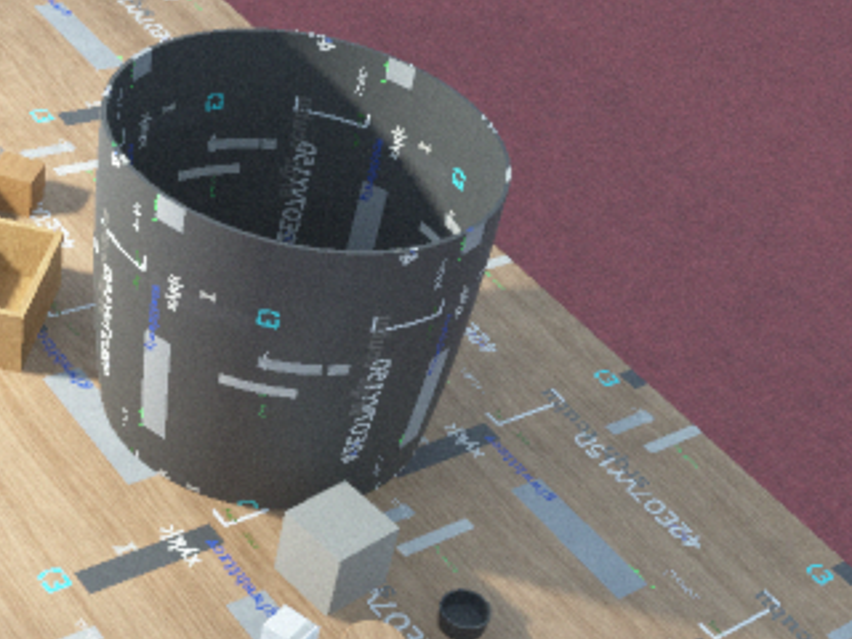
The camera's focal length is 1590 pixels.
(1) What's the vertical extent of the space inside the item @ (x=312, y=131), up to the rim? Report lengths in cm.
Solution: Approx. 19.8 cm.
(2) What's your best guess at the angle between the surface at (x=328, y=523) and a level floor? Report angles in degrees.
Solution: Approx. 0 degrees.
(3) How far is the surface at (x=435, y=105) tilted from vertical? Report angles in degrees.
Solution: Approx. 0 degrees.
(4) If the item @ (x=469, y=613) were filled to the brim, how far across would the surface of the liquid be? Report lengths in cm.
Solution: Approx. 2.8 cm.
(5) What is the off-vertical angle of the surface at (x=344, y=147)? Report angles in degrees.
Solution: Approx. 2 degrees.
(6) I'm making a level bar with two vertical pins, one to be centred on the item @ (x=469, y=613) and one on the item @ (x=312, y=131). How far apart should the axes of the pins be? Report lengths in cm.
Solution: Approx. 21.8 cm.
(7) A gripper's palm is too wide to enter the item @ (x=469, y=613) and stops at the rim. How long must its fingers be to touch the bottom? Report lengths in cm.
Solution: Approx. 1.0 cm.
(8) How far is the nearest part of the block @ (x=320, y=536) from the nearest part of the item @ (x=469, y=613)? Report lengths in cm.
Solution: Approx. 3.6 cm.
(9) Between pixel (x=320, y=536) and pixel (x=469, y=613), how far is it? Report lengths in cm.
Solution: Approx. 10.4 cm.
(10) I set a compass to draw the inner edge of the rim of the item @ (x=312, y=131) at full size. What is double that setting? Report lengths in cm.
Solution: Approx. 22.8 cm.
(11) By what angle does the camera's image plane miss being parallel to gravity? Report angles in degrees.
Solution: Approx. 36 degrees.
